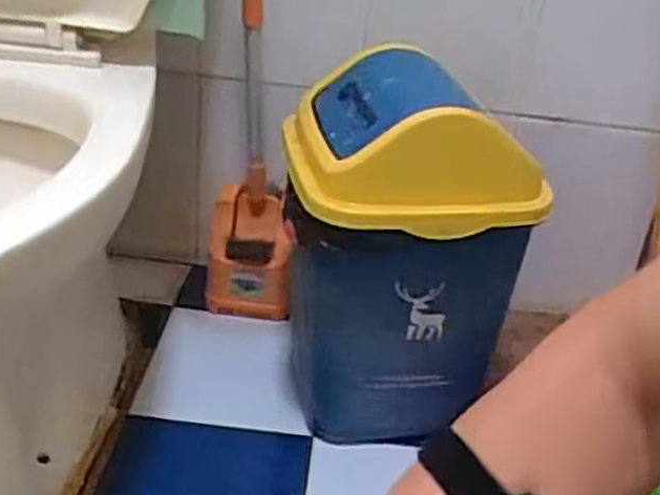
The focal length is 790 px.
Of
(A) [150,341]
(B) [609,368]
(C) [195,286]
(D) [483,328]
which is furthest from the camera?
(C) [195,286]

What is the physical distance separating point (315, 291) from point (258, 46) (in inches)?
12.74

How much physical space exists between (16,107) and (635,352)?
582 mm

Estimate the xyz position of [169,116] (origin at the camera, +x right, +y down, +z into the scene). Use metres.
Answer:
(-0.205, -0.167, 1.019)

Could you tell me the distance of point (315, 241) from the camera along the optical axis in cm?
70.6

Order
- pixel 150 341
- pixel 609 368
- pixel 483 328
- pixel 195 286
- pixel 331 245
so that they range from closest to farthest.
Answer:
pixel 609 368 → pixel 331 245 → pixel 483 328 → pixel 150 341 → pixel 195 286

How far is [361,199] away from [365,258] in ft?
0.18

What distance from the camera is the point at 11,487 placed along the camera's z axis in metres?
0.73

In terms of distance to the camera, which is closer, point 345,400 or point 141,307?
point 345,400

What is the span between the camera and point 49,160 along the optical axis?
74.7cm

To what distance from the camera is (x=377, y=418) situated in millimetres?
845

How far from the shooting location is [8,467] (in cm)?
73.0

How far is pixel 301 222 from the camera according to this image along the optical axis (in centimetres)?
70.5

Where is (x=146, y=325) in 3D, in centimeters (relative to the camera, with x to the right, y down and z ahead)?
(-22.8, 9.7, 99.0)

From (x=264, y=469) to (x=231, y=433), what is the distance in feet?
0.22

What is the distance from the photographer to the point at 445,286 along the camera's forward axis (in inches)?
29.12

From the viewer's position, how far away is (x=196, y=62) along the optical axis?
0.95 m

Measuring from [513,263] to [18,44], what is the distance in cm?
49.7

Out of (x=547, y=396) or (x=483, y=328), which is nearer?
(x=547, y=396)

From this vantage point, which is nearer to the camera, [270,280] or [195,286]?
[270,280]

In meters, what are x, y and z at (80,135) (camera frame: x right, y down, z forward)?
(-0.224, -0.100, 0.718)

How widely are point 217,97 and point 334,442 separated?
44.9 centimetres

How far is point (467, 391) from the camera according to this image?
2.741 ft
